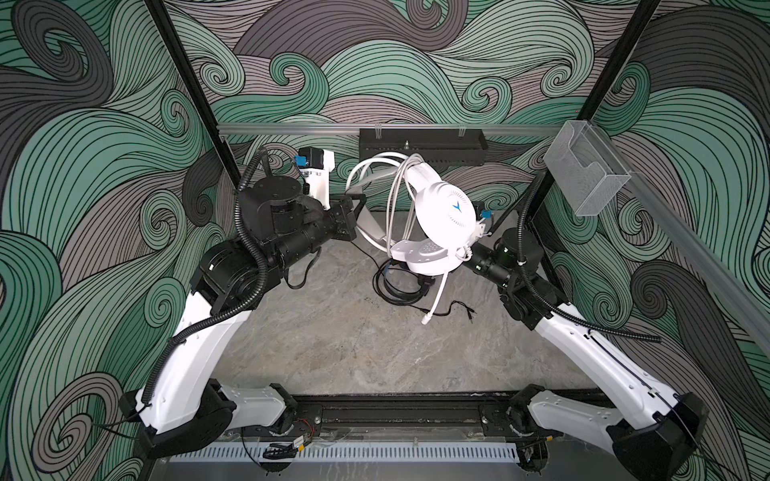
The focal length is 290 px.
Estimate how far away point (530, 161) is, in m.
1.111
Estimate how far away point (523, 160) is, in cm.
111.1
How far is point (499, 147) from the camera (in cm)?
106.4
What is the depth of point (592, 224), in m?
0.936
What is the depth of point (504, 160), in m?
1.102
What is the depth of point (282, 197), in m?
0.338
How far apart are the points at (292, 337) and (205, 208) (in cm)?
50.8
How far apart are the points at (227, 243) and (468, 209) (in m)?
0.327
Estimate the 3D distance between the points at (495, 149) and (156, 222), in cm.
108.4
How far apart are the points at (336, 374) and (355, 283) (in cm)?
30.8
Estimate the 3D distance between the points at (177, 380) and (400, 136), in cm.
86.7
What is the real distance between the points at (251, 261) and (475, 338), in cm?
76.1
